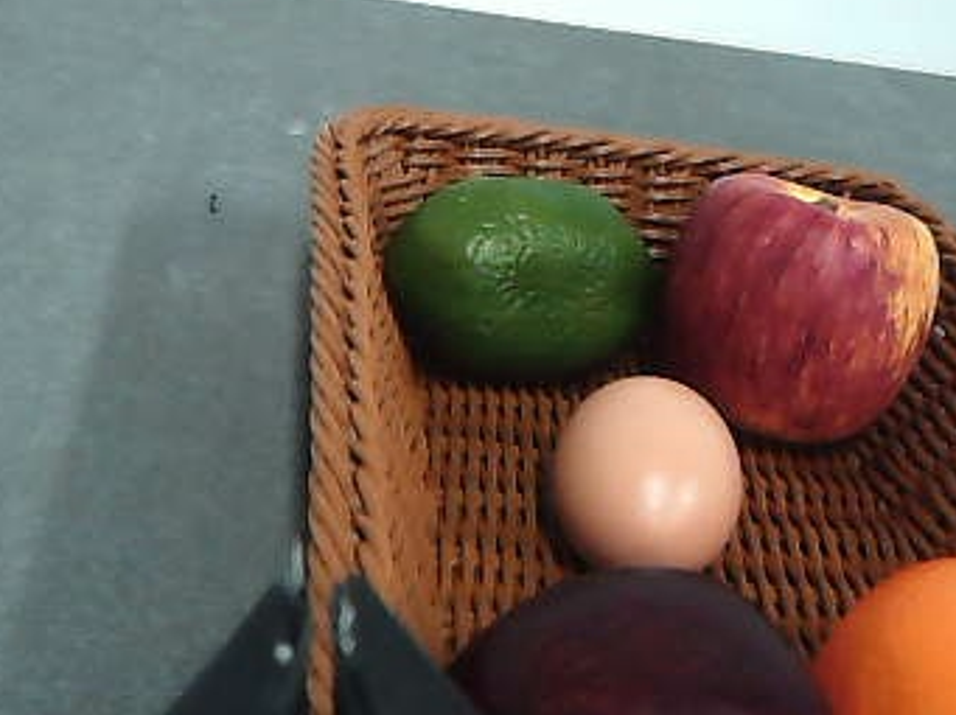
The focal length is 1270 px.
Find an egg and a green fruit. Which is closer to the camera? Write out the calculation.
Egg: at (646, 469), depth ≈ 29.1 cm
Green fruit: at (522, 278), depth ≈ 34.7 cm
Compare the depths: 29.1 < 34.7
Answer: egg
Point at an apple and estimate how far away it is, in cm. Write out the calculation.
Pixel: (803, 287)
Opposite edges: (765, 435), (826, 193)
Size in the image = sqrt((826 - 765)^2 + (435 - 193)^2) = 250 px
Real size ≈ 6.8 cm
Distance from the camera = focal length * real size / size in the image = 1270 * 6.8 / 250 = 34.5 cm
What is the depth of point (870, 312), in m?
0.333
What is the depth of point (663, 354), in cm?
37.0
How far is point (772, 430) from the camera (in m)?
0.351
